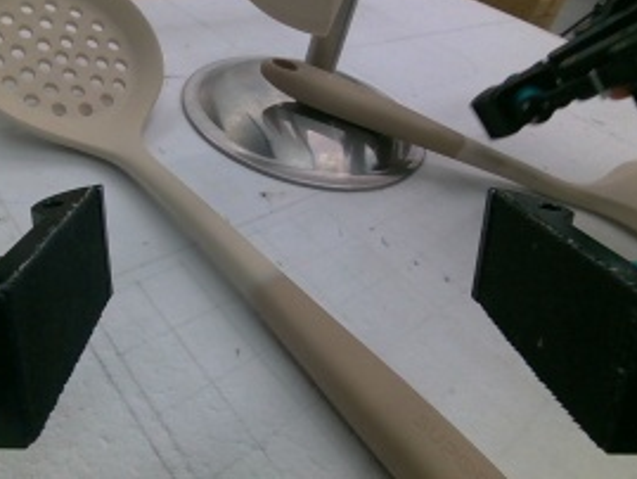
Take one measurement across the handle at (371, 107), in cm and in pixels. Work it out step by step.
Physical size ~ 18.7 cm
Edge pixels: (261, 66), (571, 184)
Size in the image = sqrt((571 - 261)**2 + (184 - 66)**2) = 332 px
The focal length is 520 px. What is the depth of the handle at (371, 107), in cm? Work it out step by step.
Depth = focal length * physical size / size in the image = 520 * 18.7 / 332 = 29.3 cm
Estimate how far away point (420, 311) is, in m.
0.206
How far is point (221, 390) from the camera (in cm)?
16.4
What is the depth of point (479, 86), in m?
0.407
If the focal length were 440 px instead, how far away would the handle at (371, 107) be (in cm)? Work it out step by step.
Depth = focal length * physical size / size in the image = 440 * 18.7 / 332 = 24.8 cm
